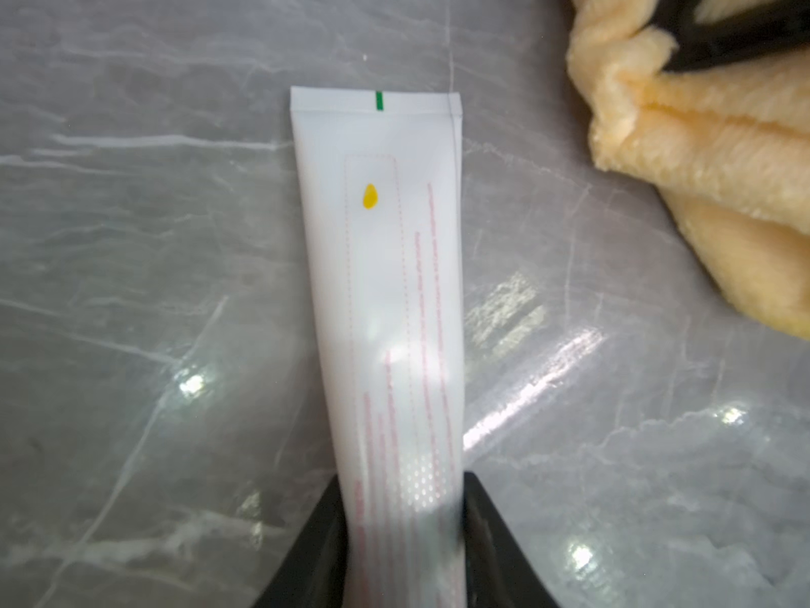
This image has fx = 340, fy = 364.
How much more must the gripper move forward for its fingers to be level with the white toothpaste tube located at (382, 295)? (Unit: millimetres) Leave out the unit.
21
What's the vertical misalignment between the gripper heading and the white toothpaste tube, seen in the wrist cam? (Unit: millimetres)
up 47
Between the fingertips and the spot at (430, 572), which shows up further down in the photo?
the spot at (430, 572)
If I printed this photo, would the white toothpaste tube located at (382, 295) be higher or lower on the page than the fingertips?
higher
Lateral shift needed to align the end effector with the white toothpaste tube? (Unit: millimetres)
left 7
